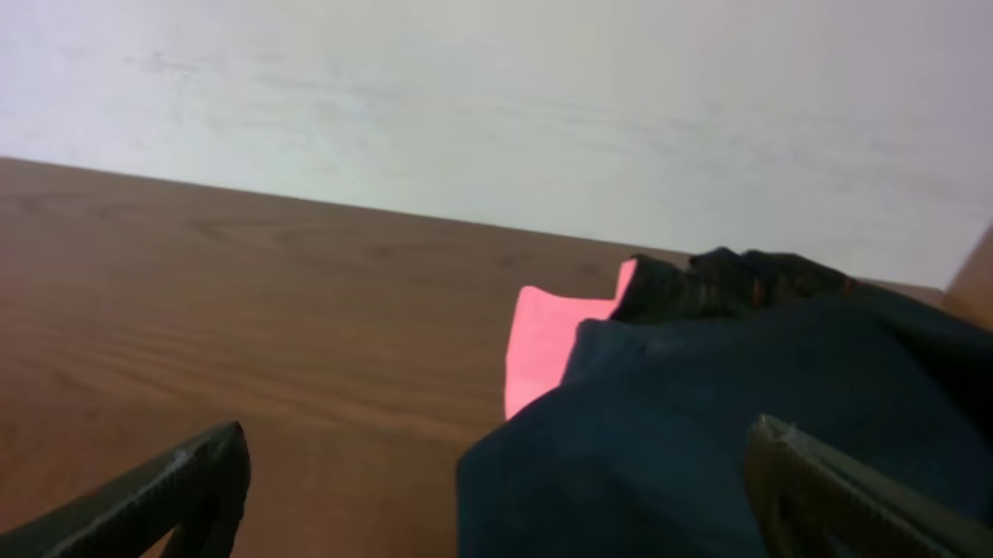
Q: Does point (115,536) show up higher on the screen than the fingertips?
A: No.
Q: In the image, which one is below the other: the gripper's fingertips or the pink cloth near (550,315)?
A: The gripper's fingertips appear below the pink cloth near (550,315) in the image.
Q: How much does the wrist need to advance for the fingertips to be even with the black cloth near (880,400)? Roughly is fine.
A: 17 cm ahead.
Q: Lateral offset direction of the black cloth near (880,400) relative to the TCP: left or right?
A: For the black cloth near (880,400), it's right.
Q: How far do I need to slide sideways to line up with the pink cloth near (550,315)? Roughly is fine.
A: I'd say 5 cm right.
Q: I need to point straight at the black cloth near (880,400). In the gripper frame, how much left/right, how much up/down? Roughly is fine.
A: The gripper should go 23 cm right and 12 cm down.
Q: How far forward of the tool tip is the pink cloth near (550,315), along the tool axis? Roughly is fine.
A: 33 cm in the pointing direction.
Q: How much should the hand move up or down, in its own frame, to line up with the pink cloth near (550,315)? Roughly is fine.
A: The up/down move of the end effector in its own frame that lines it up with the pink cloth near (550,315) is 15 cm down.
